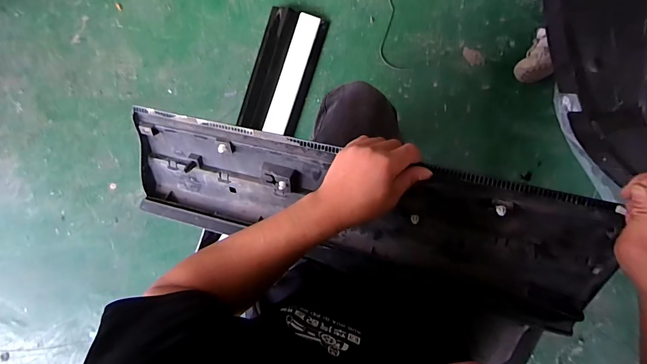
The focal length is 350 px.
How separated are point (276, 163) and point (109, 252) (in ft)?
3.178

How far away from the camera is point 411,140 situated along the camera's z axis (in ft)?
3.825

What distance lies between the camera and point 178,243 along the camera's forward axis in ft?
3.912

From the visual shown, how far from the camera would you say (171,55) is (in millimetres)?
1252

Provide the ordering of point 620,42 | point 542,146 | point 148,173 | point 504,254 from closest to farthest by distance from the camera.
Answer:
1. point 504,254
2. point 148,173
3. point 620,42
4. point 542,146

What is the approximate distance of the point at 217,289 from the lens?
0.412m

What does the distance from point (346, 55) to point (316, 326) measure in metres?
1.048

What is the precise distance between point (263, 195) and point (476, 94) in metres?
0.889

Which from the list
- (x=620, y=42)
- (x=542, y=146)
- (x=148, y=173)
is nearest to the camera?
(x=148, y=173)

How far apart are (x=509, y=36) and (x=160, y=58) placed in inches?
47.09

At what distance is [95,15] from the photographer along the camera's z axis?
50.89 inches

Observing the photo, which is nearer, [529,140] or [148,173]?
[148,173]

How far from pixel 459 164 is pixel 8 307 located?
1608mm

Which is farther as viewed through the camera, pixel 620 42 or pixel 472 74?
pixel 472 74

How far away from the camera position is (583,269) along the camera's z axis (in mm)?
468

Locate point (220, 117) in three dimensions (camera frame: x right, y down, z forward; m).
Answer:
(-0.352, -0.220, 1.202)

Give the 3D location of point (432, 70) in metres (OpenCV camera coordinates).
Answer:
(0.362, -0.371, 1.173)

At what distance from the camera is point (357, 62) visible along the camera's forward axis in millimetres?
1196

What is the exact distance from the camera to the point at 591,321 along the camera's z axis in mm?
1076

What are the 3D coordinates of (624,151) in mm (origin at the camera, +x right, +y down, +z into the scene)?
(765, -77, 897)

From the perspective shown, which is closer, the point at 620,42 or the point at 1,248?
the point at 620,42

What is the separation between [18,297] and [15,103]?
69.6 cm

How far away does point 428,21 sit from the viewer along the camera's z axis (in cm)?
117.9
